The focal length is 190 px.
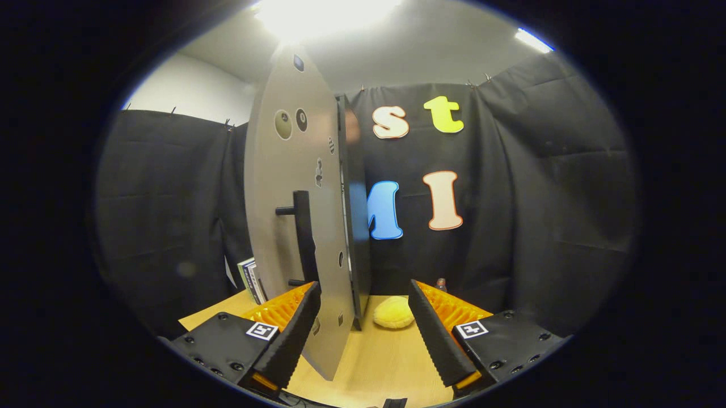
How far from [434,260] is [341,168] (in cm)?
60.6

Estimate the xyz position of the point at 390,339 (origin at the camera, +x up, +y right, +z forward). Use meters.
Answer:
(-0.515, 0.079, 0.498)

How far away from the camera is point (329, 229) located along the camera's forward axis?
367mm

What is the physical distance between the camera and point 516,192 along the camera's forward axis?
609mm

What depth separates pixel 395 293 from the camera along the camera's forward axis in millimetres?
810

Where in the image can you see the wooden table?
(380, 357)

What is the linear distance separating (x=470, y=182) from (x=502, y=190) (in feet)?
0.513

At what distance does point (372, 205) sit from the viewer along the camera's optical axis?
80.0 cm

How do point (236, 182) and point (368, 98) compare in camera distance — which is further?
point (236, 182)

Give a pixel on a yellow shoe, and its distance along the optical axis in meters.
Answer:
(393, 313), 0.571 meters

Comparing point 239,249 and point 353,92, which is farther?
point 239,249

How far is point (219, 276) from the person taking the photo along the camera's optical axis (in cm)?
86.7

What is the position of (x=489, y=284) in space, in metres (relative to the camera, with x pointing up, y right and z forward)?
(-0.407, 0.588, 0.691)

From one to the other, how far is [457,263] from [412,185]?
454 mm

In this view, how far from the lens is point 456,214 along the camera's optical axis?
736 mm

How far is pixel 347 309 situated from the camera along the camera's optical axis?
17.98 inches

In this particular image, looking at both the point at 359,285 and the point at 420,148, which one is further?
the point at 420,148

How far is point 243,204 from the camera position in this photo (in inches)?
38.78

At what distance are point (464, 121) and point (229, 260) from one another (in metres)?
1.687
